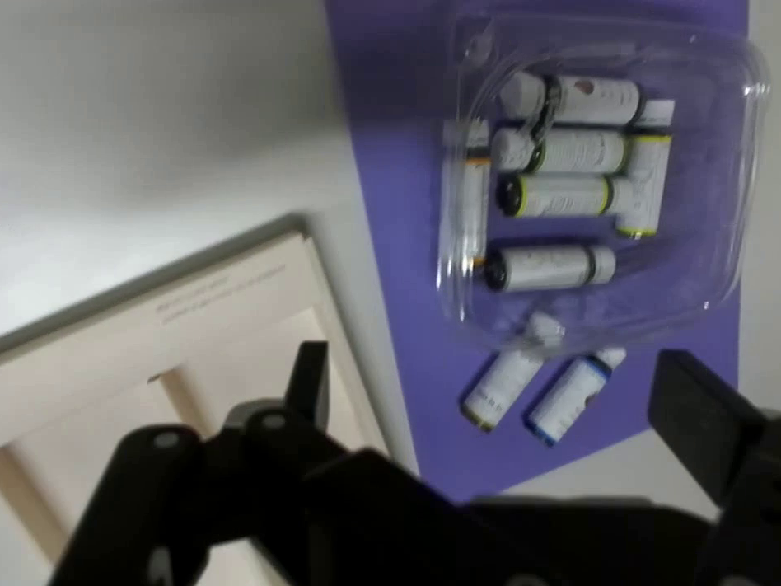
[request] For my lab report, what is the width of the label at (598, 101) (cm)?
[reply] Around 2.4 cm
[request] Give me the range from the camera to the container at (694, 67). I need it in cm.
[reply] Around 36.9 cm
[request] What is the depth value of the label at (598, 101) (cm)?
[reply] Around 32.5 cm
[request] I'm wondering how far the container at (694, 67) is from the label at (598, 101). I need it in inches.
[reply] Around 3.7 in
